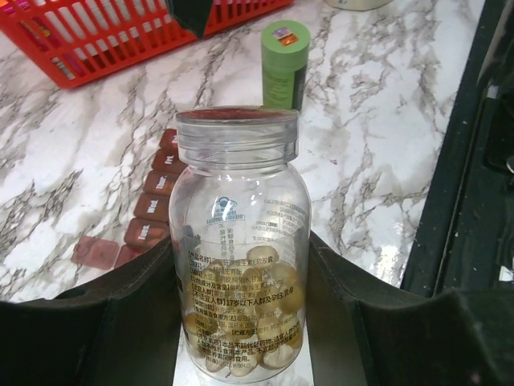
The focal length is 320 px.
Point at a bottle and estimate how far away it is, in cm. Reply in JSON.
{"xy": [239, 203], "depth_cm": 9.3}
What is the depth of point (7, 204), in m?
0.358
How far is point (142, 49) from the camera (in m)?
0.429
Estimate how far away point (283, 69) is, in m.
0.318
